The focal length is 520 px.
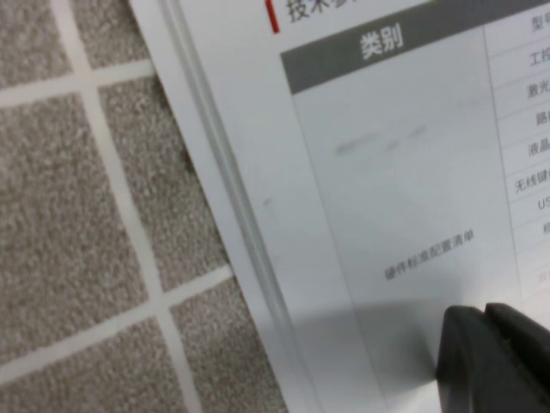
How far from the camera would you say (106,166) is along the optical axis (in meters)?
0.09

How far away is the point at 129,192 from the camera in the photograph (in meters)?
0.09

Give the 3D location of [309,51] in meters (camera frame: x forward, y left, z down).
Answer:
(0.094, -0.007, -0.029)

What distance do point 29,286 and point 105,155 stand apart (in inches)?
0.97

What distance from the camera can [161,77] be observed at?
0.09m

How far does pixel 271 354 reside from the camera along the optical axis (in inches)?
4.15

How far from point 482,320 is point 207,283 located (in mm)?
53

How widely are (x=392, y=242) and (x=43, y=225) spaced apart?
6.4 centimetres

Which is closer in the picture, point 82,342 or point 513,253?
point 82,342

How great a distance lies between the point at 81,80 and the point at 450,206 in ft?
0.24

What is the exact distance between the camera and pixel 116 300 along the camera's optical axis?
0.09m

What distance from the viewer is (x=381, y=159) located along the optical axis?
0.327 ft

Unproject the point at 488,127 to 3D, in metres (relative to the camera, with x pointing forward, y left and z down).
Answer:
(0.106, -0.044, -0.017)

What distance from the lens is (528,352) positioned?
0.09 m

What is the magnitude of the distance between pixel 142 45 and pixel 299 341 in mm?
62

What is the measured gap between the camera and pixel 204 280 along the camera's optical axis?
0.323 ft

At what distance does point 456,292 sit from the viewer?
112 mm

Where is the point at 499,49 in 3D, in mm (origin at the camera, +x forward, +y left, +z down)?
(106, -46, -33)

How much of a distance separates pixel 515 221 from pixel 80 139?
0.293ft
